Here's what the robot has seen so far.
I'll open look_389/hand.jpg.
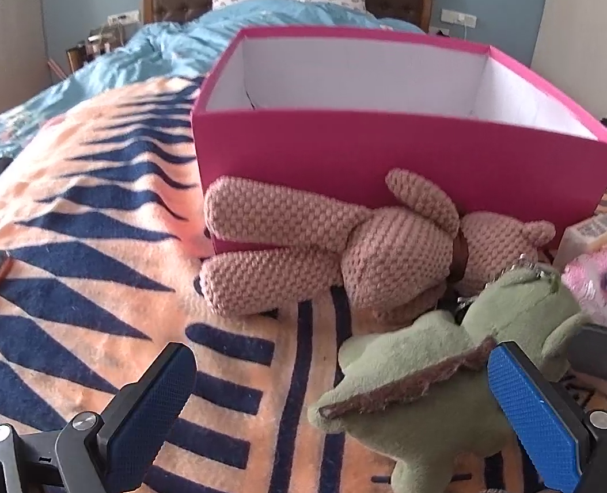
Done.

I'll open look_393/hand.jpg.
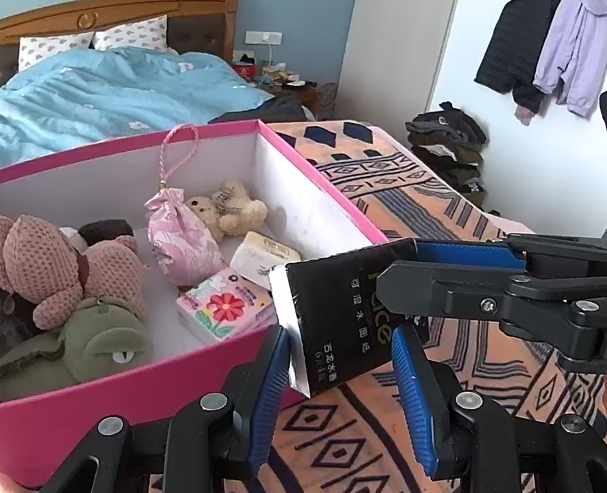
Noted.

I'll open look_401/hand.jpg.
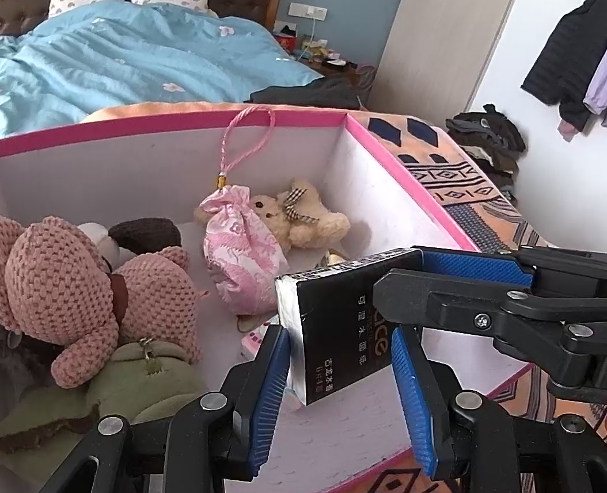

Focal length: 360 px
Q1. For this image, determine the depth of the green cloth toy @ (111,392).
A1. 136 millimeters

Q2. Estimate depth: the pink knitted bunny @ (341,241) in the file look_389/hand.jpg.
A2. 165 millimeters

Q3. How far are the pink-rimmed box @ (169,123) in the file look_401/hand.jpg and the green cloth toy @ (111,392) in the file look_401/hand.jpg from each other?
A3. 178 millimeters

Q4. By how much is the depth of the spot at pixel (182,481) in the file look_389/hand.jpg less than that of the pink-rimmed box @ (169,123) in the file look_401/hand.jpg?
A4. 105 millimeters

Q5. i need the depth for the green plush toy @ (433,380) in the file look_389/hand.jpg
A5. 104 millimeters

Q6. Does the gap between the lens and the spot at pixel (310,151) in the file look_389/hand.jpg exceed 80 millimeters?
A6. yes

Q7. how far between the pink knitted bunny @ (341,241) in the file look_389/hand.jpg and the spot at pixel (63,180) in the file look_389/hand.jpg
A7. 306 millimeters

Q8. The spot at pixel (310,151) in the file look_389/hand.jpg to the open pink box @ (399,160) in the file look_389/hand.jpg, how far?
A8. 46 millimeters

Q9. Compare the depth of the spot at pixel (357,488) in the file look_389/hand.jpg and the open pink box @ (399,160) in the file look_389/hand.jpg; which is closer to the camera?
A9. the spot at pixel (357,488) in the file look_389/hand.jpg

